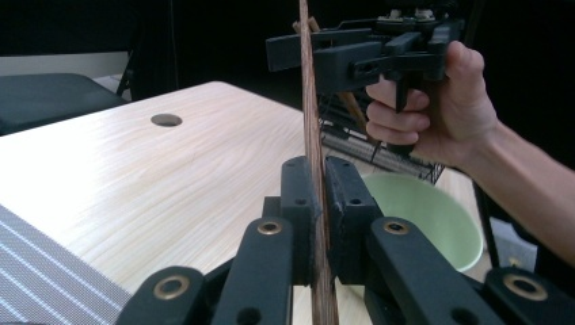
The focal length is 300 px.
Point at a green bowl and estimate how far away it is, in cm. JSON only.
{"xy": [410, 199], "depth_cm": 31.2}
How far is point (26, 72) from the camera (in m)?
1.15
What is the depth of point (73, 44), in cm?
80.0
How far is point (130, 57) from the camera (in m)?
1.00
